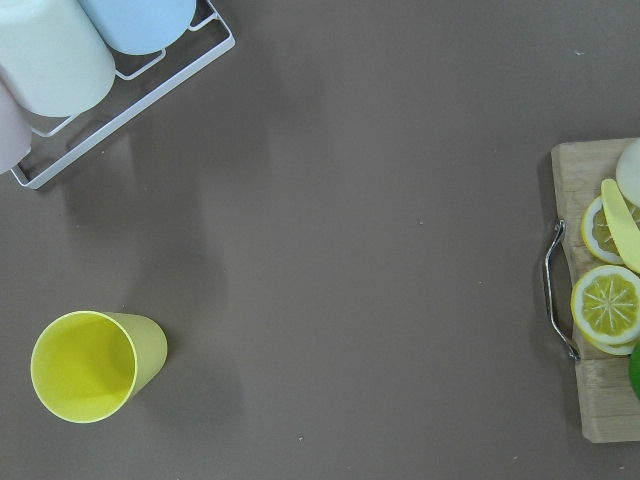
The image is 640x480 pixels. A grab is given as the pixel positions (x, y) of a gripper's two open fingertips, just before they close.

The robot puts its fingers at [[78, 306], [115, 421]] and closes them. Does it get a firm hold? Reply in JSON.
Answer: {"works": true}

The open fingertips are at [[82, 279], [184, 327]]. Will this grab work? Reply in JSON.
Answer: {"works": false, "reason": "slips"}

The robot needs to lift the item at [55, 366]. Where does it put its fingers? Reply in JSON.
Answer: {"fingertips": [[88, 301], [121, 418]]}

